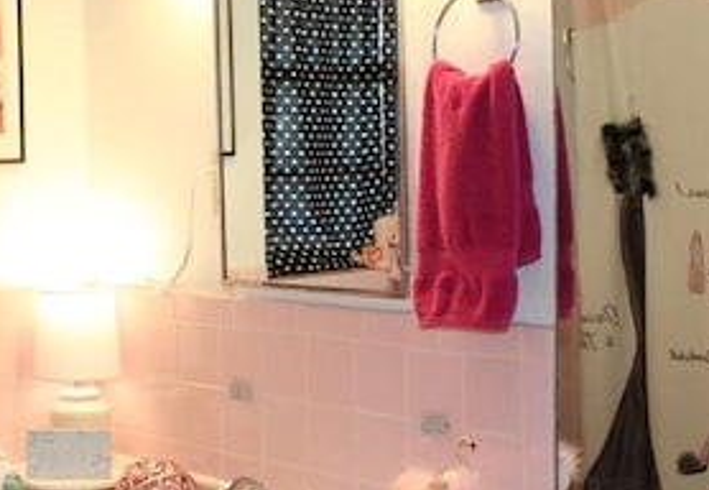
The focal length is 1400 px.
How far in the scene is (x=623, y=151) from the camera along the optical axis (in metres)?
1.83

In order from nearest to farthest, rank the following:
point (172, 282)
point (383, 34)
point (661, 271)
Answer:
point (661, 271)
point (383, 34)
point (172, 282)

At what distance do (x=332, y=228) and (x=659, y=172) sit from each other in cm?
62

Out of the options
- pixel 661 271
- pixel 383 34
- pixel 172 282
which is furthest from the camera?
pixel 172 282

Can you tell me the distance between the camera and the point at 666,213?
5.88ft

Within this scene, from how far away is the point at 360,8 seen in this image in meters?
2.15

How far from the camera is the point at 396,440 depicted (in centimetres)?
216

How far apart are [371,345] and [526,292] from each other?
32 centimetres

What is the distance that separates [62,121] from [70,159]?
0.24 feet

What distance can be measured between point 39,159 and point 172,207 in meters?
0.30

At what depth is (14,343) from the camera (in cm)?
260

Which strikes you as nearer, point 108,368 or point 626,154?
point 626,154

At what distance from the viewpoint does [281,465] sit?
235cm

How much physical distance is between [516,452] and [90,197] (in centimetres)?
108

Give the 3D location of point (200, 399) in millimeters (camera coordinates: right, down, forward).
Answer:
(-275, 275, 2492)

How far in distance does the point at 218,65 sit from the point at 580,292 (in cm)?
82

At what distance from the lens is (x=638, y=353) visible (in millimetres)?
1827

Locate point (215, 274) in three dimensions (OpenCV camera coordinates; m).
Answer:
(-0.24, 0.05, 2.45)

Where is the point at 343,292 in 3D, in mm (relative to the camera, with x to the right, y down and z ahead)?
(-19, 75, 2225)

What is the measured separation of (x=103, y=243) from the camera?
2659mm

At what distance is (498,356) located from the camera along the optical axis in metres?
2.00

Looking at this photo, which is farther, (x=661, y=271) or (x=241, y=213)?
(x=241, y=213)
